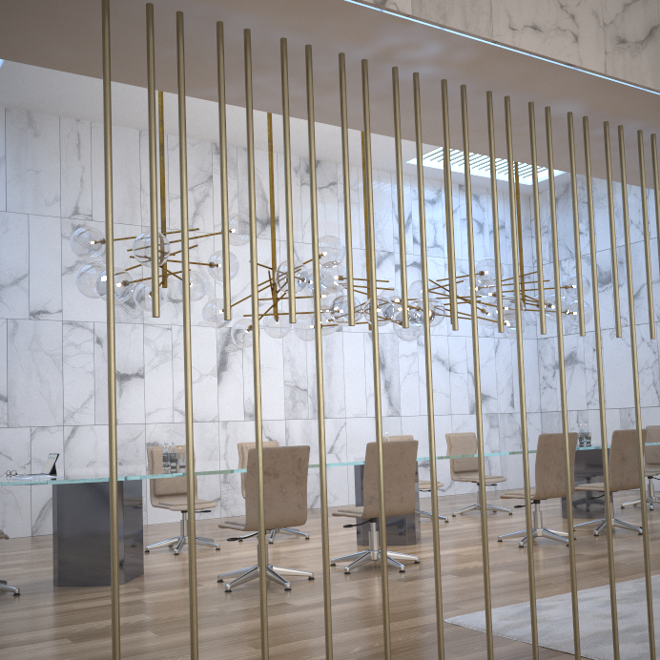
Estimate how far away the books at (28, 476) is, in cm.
609.0
